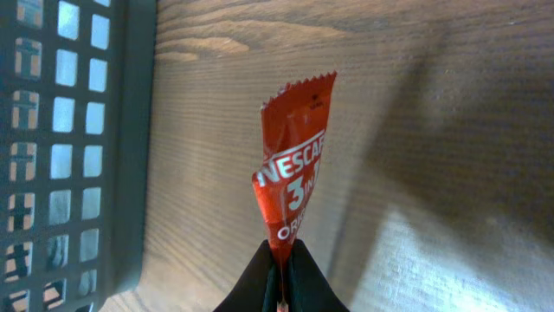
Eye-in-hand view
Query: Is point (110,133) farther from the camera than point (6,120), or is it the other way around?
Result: Point (110,133).
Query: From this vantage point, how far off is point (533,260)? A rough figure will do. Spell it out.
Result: Ten centimetres.
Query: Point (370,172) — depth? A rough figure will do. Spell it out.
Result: Fourteen centimetres.
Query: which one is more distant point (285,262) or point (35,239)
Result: Point (35,239).
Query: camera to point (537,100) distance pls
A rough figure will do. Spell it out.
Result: Ten centimetres.
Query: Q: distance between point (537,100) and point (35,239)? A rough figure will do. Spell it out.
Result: Thirty-one centimetres.
